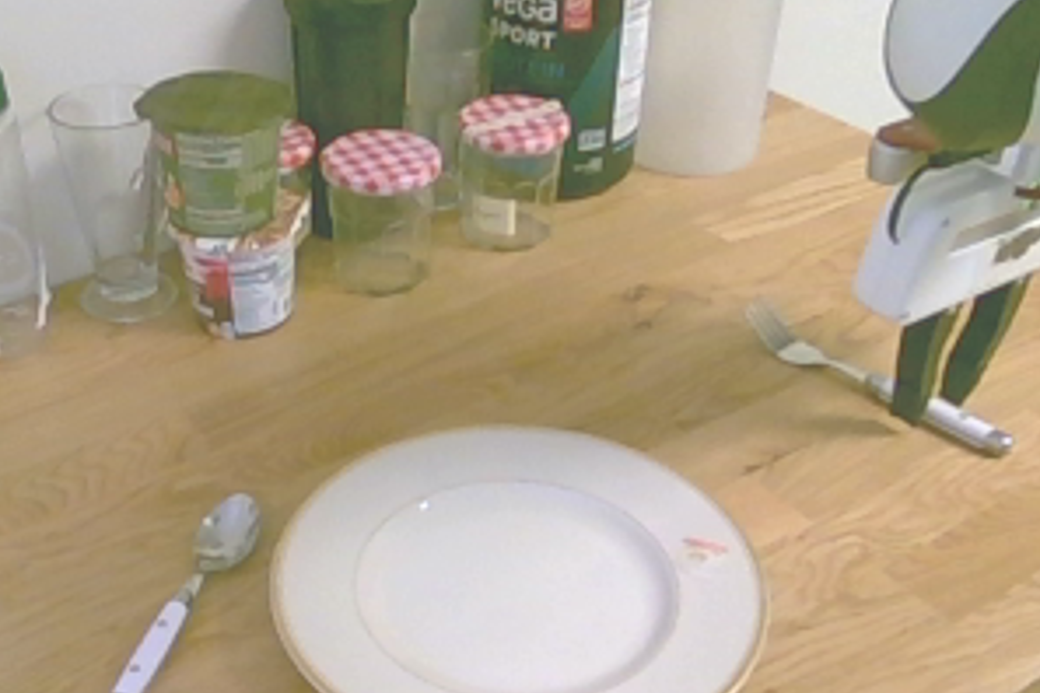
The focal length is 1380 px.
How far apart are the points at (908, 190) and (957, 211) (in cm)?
3.1
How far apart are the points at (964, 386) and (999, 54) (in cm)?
33.9
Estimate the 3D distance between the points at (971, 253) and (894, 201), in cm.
7.1
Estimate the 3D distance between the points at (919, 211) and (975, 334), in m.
0.166
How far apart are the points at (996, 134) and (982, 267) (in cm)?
17.5
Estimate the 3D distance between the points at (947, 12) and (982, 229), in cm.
19.1
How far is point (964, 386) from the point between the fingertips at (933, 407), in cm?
2.6
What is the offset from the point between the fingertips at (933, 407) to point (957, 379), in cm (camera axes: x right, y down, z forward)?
1.9, -1.8, 0.8
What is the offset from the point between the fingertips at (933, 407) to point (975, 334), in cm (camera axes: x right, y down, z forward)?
2.0, -4.5, -1.4
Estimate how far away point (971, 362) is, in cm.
85.2
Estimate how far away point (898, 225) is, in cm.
71.7
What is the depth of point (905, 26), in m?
0.612
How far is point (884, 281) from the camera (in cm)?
73.5
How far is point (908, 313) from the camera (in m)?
0.741
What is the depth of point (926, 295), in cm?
74.2
